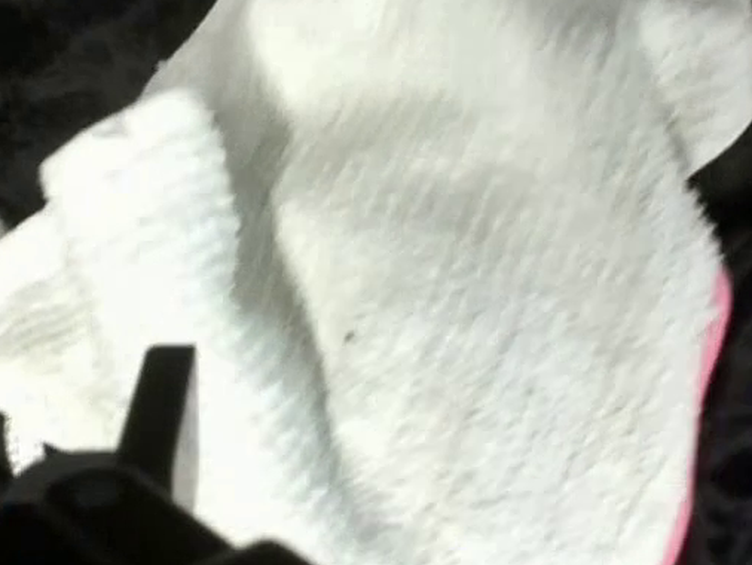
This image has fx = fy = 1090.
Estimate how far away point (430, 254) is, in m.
0.245
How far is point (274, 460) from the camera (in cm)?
24.2
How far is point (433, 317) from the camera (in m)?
0.243
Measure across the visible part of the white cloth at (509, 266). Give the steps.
Real span ~ 15.8 cm
Endpoints: (192, 36), (697, 403)
Apparent span = sqrt((697 - 192)**2 + (403 - 36)**2) = 624 px
